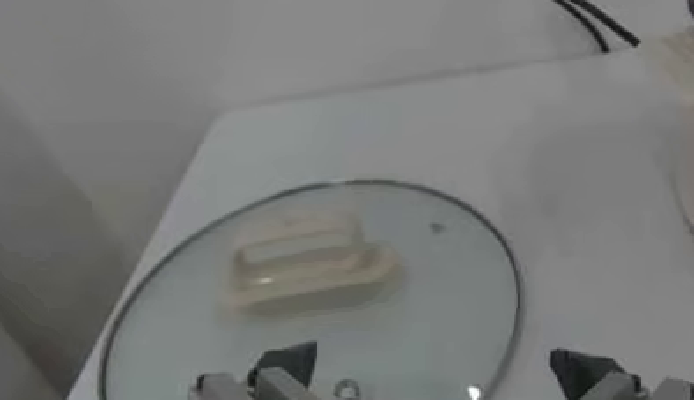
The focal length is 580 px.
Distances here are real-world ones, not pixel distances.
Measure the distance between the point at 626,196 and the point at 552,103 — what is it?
171 millimetres

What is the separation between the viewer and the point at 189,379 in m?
0.36

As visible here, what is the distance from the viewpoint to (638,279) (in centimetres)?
36.1

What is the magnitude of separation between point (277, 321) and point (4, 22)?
48.7 centimetres

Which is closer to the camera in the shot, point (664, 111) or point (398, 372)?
point (398, 372)

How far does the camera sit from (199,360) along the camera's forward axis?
37.4 cm

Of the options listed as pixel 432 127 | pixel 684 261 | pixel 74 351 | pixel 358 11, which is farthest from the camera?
pixel 74 351

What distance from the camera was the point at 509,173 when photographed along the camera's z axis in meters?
0.49

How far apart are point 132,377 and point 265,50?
0.40 metres

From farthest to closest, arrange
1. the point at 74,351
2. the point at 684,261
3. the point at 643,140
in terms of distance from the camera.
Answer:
the point at 74,351 → the point at 643,140 → the point at 684,261

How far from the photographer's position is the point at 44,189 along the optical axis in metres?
0.77

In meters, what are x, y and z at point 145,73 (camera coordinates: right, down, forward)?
(-0.223, -0.141, 0.676)

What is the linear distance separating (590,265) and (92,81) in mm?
573

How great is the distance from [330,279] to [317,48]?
0.36 metres

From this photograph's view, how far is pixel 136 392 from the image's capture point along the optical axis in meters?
0.36

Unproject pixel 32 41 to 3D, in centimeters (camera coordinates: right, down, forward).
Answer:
(-33.6, -17.0, 66.0)

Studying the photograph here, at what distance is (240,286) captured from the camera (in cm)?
38.1

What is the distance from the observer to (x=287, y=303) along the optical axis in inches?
15.73

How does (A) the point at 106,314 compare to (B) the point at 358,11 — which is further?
(A) the point at 106,314

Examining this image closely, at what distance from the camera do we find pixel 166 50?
661 millimetres

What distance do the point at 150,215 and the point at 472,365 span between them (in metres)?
0.58

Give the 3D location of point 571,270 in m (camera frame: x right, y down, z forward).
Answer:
(0.153, 0.048, 0.381)
